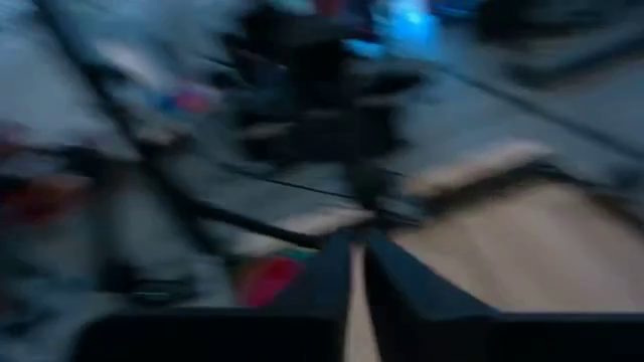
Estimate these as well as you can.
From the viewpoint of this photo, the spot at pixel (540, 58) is 3.1 metres away.
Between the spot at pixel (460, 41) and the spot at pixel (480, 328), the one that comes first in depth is the spot at pixel (480, 328).
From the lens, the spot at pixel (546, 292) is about 0.5 metres away.
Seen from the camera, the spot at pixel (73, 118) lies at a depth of 2.2 metres.
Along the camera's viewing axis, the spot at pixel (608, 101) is 2.3 metres out.
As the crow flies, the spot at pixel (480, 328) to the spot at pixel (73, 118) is 2.7 metres.
